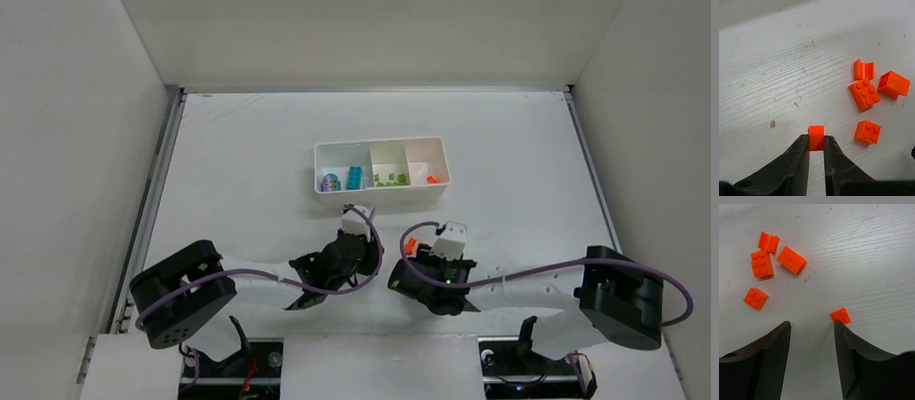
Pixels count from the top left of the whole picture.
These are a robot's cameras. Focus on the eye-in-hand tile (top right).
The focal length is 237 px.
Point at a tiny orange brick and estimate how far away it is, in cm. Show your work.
Pixel: (816, 137)
Endpoints: (816, 126), (816, 150)
Span in the image = 150 − 126 = 24 px
Physical span ≈ 1.6 cm
Distance from the camera = focal length × physical span ÷ span in the image = 237 × 1.6 ÷ 24 = 15.8 cm
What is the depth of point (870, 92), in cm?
20.3
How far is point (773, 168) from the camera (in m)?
0.089
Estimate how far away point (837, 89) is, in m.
0.207
